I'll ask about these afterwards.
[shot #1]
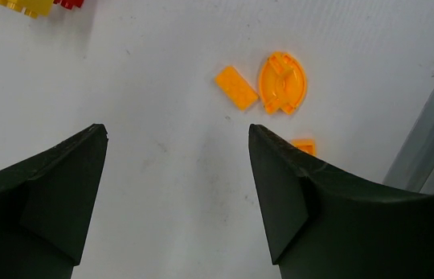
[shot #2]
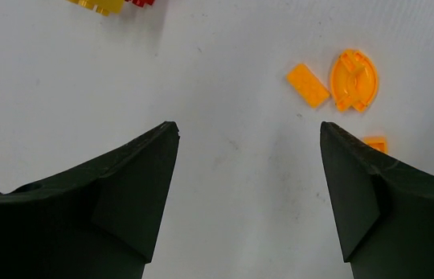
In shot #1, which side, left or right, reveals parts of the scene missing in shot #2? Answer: Right
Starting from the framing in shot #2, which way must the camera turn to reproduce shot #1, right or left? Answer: Right
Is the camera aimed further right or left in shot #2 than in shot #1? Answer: Left
